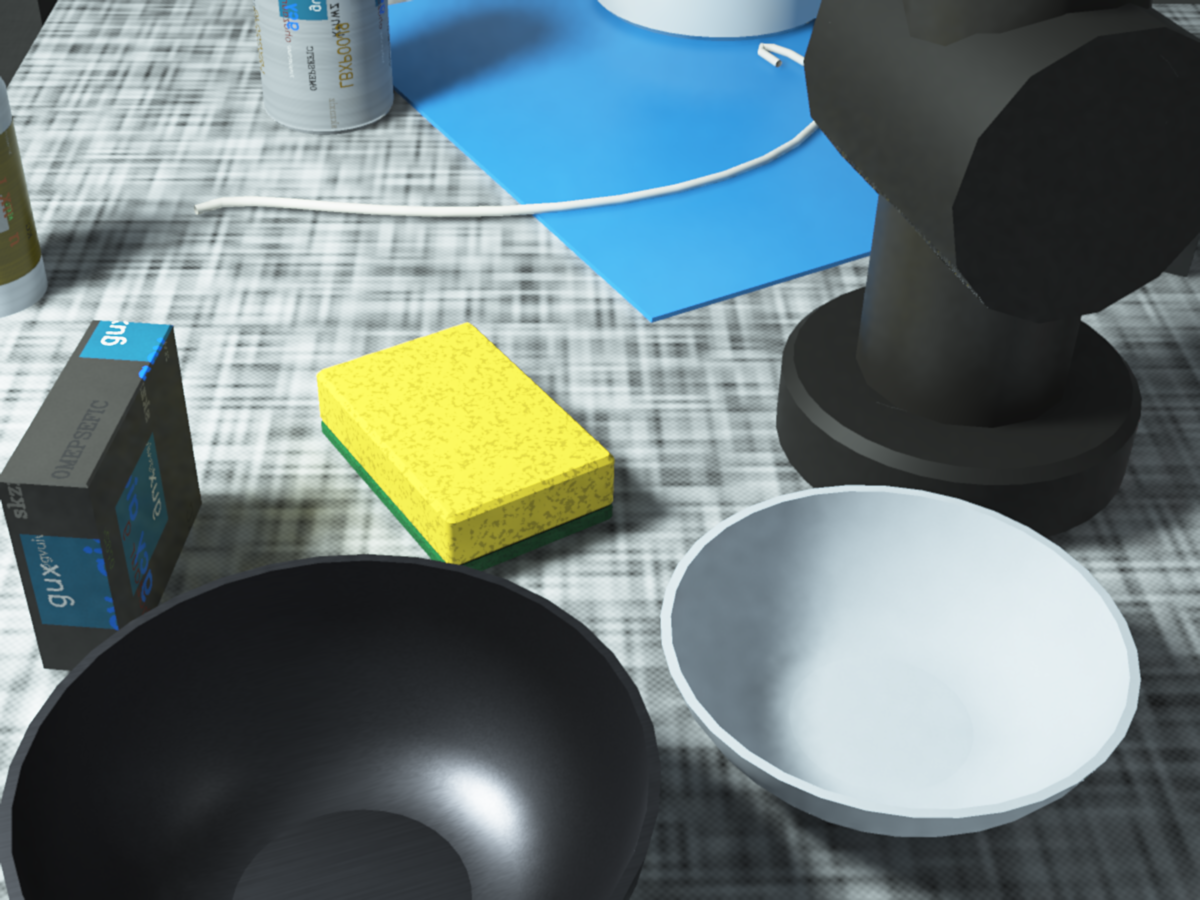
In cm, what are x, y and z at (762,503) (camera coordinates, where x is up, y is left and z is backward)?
(-1.7, -5.3, -53.6)

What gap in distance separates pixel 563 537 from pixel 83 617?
165 millimetres

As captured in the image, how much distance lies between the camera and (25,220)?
2.233ft

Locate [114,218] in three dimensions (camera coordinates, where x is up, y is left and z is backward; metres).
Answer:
(0.107, 0.224, -0.758)

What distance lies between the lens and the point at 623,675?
448 millimetres

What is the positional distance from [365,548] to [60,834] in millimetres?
172

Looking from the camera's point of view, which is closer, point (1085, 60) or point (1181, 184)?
point (1085, 60)

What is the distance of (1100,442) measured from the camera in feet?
1.897

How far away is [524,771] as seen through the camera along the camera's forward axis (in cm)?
47.5

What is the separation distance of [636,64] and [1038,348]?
0.398 m

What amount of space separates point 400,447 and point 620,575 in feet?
0.293

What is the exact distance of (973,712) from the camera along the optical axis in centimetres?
51.5

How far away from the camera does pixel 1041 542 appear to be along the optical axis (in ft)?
1.716

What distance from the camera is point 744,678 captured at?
51.8 cm

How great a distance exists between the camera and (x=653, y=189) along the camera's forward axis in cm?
77.7

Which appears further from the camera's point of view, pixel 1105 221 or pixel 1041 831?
pixel 1105 221

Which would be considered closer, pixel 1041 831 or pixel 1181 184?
pixel 1041 831
